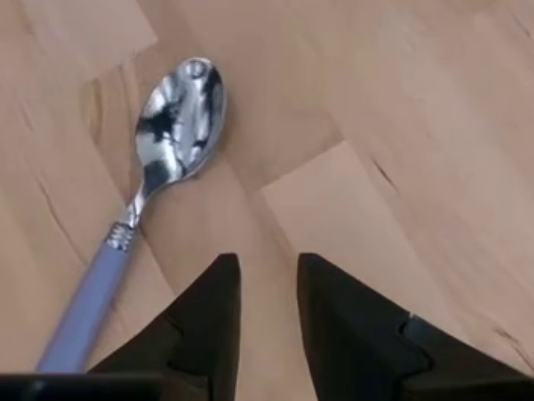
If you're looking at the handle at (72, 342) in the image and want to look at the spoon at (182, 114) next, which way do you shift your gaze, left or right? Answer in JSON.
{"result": "right"}
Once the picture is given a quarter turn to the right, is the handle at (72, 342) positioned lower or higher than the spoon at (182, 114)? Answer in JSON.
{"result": "higher"}
